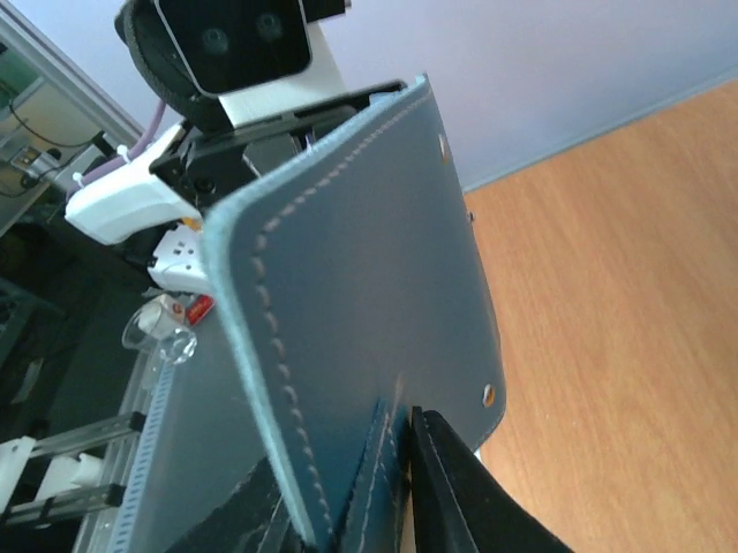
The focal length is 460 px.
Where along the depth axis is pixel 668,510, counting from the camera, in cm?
35.5 cm.
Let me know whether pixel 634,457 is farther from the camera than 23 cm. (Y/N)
Y.
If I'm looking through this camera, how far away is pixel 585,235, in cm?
53.5 cm.
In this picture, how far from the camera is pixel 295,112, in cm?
18.1 cm.
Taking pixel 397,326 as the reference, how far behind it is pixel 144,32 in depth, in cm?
10.7 cm.
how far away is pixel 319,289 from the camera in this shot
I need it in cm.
6.8 cm.
